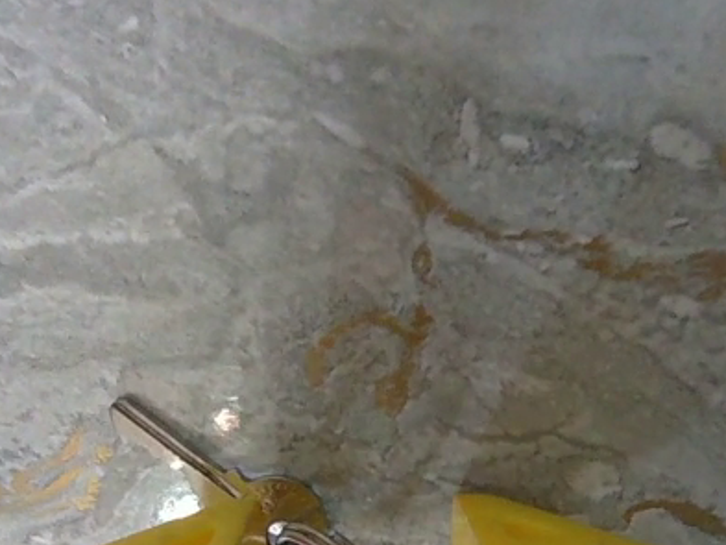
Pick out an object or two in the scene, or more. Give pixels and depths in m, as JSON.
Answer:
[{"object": "key", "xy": [180, 446], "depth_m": 0.099}]

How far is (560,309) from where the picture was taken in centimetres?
8.1

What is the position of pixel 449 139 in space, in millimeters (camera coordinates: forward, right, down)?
(76, 9, -14)

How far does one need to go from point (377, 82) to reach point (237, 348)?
0.038 meters

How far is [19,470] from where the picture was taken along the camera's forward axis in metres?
0.108

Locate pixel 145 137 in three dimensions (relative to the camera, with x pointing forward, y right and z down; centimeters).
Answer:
(8.3, -2.5, -1.6)

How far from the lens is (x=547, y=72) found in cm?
7.1

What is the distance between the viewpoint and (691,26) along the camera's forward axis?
0.219 ft

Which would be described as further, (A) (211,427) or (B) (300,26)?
(A) (211,427)

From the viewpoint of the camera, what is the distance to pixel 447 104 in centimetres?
7.4

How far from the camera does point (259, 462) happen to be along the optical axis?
0.321 ft

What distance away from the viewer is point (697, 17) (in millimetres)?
67

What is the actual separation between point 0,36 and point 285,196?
38 mm

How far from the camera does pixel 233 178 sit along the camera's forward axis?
83 millimetres

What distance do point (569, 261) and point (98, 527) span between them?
8.0 centimetres

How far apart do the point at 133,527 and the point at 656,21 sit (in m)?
0.096

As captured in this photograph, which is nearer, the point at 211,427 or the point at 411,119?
the point at 411,119
